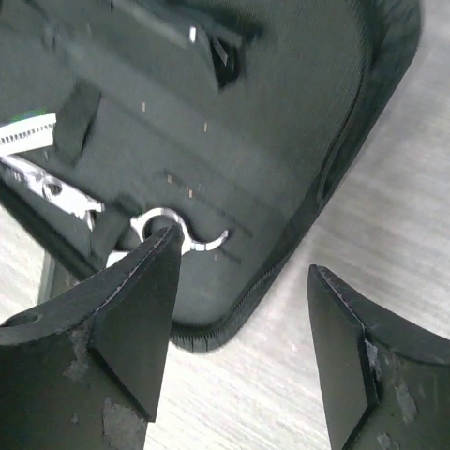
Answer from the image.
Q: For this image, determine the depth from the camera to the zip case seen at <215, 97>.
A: Around 19.0 cm
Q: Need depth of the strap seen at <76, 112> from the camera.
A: Around 21.6 cm
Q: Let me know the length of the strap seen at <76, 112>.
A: Around 4.4 cm
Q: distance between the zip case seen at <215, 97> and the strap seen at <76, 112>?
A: Around 8.1 cm
